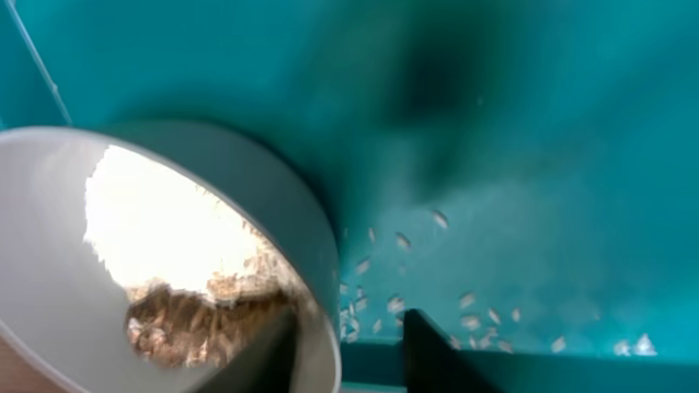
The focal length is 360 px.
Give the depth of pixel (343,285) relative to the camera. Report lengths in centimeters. Close to 14.2 centimeters.
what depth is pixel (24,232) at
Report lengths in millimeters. 117 millimeters or so.
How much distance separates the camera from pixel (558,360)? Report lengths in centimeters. Roughly 13.6 centimeters.
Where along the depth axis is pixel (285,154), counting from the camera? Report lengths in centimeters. It's roughly 12.0 centimeters from the lens.
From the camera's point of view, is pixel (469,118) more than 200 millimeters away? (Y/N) N
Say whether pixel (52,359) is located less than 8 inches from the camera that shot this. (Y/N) Y
